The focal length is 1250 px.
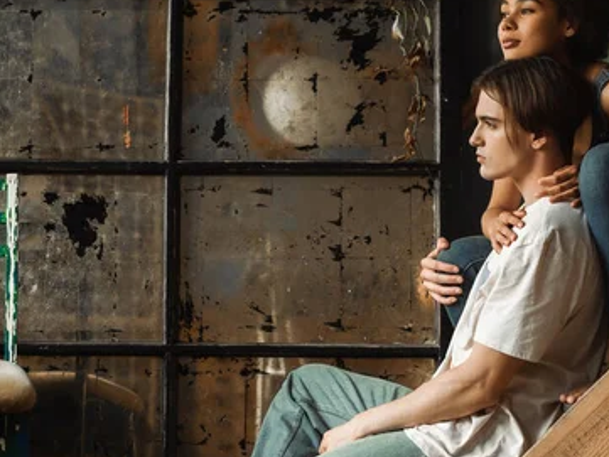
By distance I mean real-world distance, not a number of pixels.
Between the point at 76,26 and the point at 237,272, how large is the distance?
841 mm

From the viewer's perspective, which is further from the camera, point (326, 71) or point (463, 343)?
point (326, 71)

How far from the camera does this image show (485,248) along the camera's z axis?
106 inches

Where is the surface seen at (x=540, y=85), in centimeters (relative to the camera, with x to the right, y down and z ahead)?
(45, -27, 236)

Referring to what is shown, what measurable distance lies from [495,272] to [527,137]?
304 mm

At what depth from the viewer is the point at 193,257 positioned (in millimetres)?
3559

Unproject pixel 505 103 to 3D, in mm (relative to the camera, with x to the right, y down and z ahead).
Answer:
(381, -237, 2348)

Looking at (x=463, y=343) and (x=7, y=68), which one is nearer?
(x=463, y=343)

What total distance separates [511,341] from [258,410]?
1508mm

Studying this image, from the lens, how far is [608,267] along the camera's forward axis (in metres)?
2.23

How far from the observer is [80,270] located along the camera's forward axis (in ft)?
11.7

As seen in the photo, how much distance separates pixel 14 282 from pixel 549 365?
4.84 ft

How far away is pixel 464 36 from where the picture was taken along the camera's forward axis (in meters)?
3.60

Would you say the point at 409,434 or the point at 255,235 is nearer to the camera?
the point at 409,434

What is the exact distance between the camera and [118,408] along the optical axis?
3554mm

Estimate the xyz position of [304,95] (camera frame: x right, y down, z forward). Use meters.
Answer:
(0.00, -0.38, 3.55)

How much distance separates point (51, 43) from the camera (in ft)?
11.8

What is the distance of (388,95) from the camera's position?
139 inches

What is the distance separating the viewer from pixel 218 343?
11.6 ft

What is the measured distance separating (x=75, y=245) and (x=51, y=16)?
0.66 m

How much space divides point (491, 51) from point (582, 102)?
1.23m
